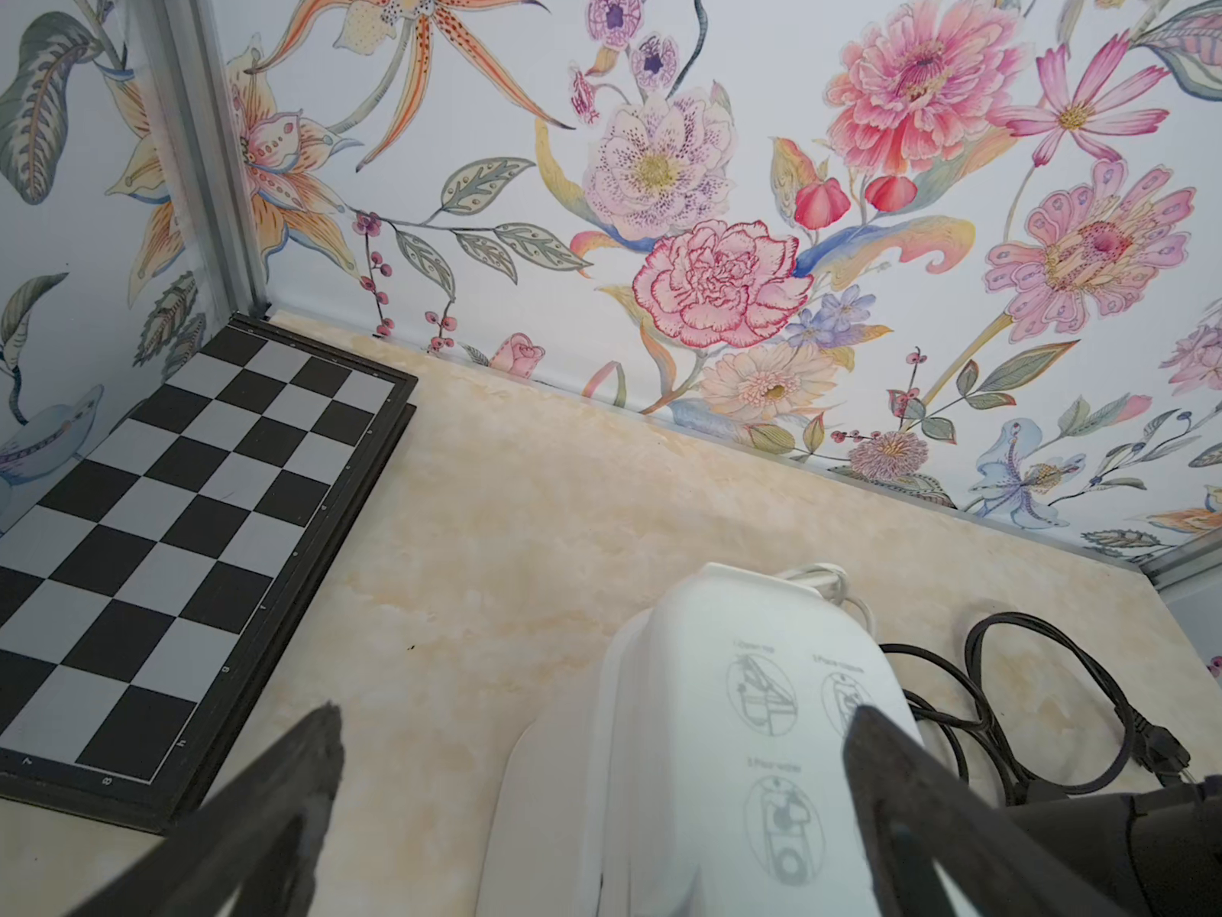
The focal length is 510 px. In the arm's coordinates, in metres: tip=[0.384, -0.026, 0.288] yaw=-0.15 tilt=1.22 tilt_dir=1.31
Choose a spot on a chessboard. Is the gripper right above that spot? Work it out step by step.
Chessboard: at (66, 685)
Spot straight below the gripper: (450, 877)
Error right in the picture: about -0.208 m
Error up in the picture: about 0.064 m
Picture right, in the arm's axes = (cos(yaw), sin(yaw)) = (cos(-0.15), sin(-0.15)) = (0.989, -0.149)
Picture up, in the arm's axes = (-sin(yaw), cos(yaw)) = (0.149, 0.989)
Move = error right * picture right + error up * picture up = -0.208 * (0.989, -0.149) + 0.064 * (0.149, 0.989) = (-0.196, 0.094) m
New position = tip + move = (0.384, -0.026) + (-0.196, 0.094) = (0.188, 0.068) m
Distance to move = sqrt((-0.196)^2 + 0.094^2) = 0.217 m
Lined up (within 0.02 m)? 0.217 >= 0.02, so no
